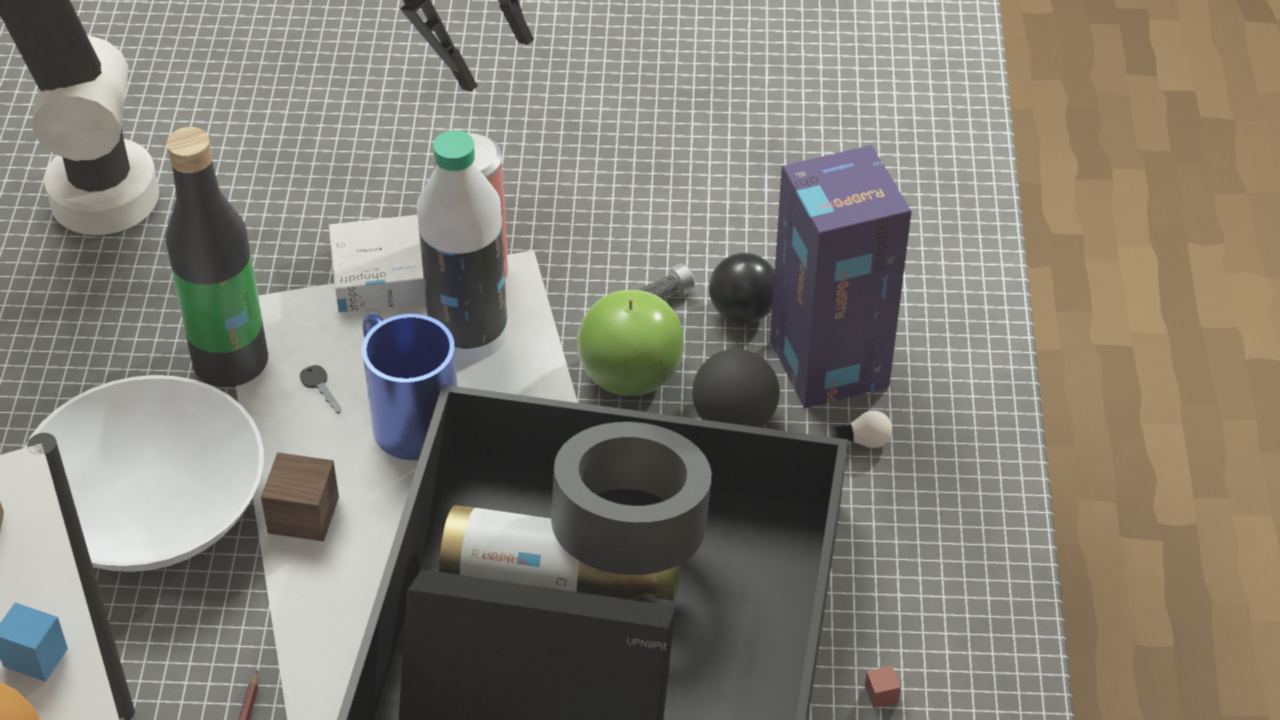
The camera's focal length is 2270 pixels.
Q1. How far into the scene is the bulb located at <866, 430>, counting from the camera? I need it in m.
A1. 1.71 m

Q2. Please tell me the depth of the bowl located at <156, 468> as seen from the camera. I need it in m.
A2. 1.71 m

Q3. camera to the bottle located at <463, 250> distance pls
I need it in m.
A3. 1.70 m

Q4. What's the depth of the spot at <108, 648> in this frame? I need it in m.
A4. 1.50 m

